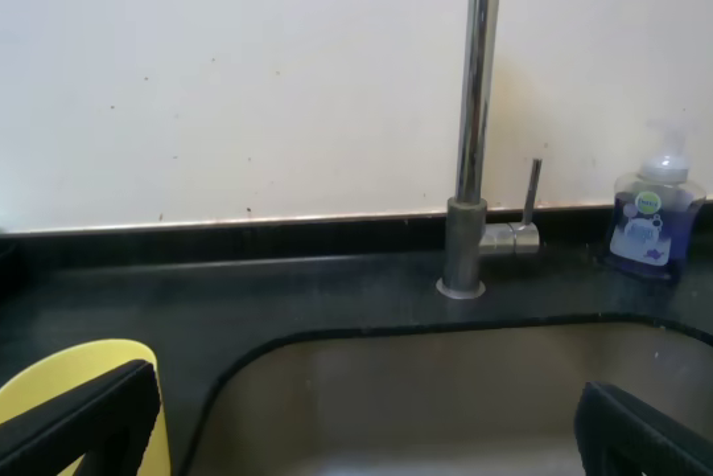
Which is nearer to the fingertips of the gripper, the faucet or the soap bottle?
faucet

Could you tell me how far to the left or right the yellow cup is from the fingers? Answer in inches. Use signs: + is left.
7

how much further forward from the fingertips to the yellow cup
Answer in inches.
4

